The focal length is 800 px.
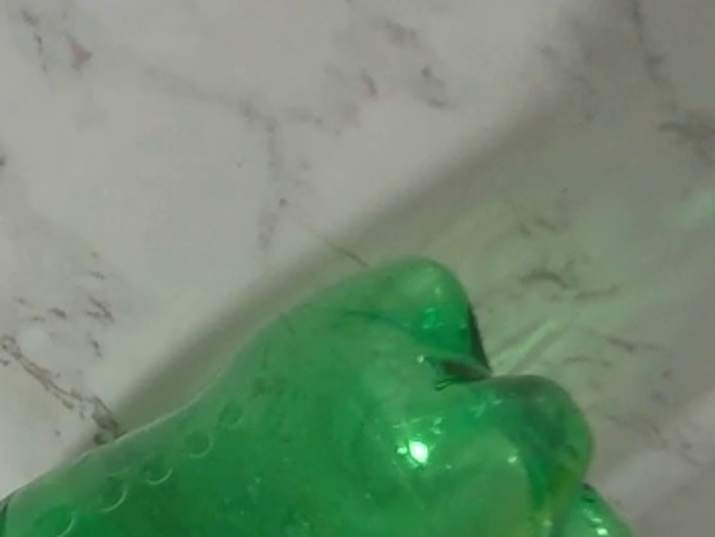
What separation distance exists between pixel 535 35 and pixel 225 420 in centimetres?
9.8

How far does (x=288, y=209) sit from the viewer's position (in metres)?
0.146

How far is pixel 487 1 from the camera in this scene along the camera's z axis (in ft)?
0.500

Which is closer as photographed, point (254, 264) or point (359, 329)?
point (359, 329)

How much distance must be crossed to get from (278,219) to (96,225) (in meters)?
0.033

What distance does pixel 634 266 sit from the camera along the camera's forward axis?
0.158 metres

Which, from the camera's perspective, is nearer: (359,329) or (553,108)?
(359,329)

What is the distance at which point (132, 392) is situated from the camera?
0.141 meters

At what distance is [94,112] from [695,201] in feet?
0.385

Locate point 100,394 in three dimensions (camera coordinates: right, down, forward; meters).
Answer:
(-0.046, 0.022, 0.140)

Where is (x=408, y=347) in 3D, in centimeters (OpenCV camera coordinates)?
(0.6, 1.0, 10.3)

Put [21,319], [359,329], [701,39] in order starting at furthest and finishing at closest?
[701,39] → [21,319] → [359,329]

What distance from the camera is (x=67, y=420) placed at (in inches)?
5.49

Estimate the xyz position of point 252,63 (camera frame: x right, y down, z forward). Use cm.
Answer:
(-1.9, -3.8, 14.5)

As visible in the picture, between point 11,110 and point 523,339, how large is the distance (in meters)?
0.103

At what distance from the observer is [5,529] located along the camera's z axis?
98mm

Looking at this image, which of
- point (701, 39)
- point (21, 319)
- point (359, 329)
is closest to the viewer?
point (359, 329)

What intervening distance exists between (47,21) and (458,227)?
0.275 ft

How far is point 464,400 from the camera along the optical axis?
0.101 m

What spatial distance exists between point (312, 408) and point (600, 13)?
0.338 ft

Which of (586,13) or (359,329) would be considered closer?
(359,329)

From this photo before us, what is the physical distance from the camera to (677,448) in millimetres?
160

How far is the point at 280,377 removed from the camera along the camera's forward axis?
0.337 feet
